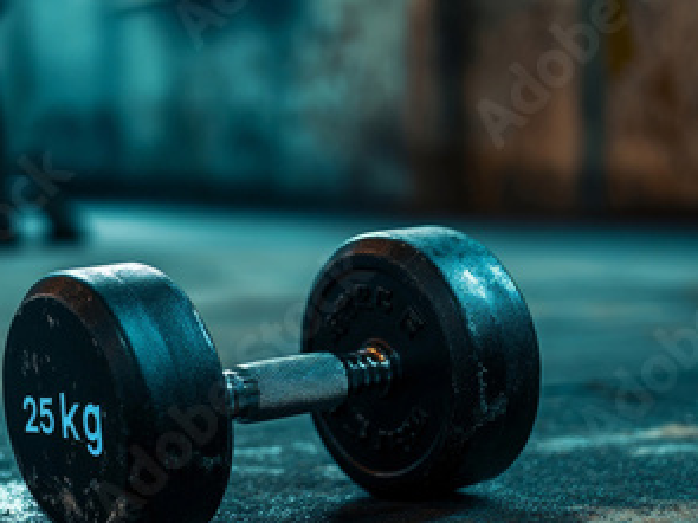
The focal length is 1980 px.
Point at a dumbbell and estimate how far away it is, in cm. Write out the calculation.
Pixel: (358, 375)
Opposite edges: (8, 422), (538, 351)
Apparent size = sqrt((538 - 8)**2 + (422 - 351)**2) = 535 px
Actual size ~ 32.6 cm
Depth = focal length * actual size / apparent size = 1980 * 32.6 / 535 = 120.7 cm
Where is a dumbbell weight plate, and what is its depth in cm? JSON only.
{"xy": [117, 405], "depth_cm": 111.5}
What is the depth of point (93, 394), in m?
1.132
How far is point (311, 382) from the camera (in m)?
1.233
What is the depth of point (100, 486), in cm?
114.5
